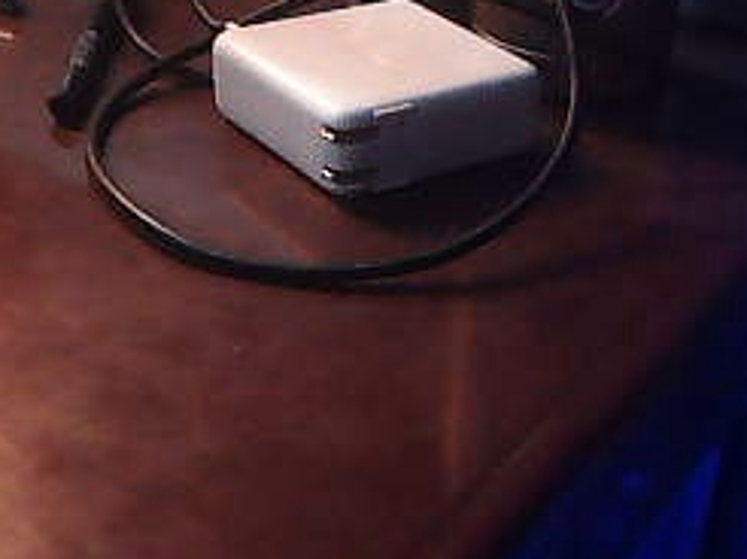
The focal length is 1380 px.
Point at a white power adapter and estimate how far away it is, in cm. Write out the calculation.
Location: (378, 95)
Edges: (235, 122), (531, 69)
Span in pixels = √((531 − 235)² + (122 − 69)²) = 301 px
True span ≈ 9.5 cm
Depth = focal length × true span ÷ span in pixels = 1380 × 9.5 ÷ 301 = 43.6 cm
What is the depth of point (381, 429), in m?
0.320
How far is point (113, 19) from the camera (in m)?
0.508
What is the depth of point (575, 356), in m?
0.351
